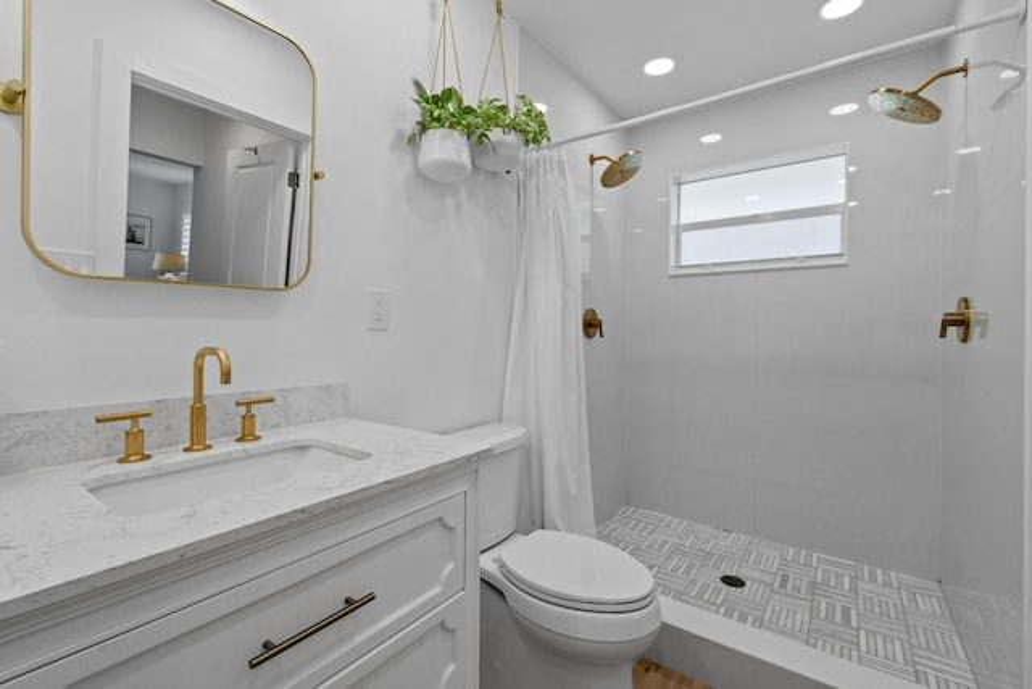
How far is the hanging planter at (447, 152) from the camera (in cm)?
154.1
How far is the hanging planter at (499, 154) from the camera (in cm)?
171.8
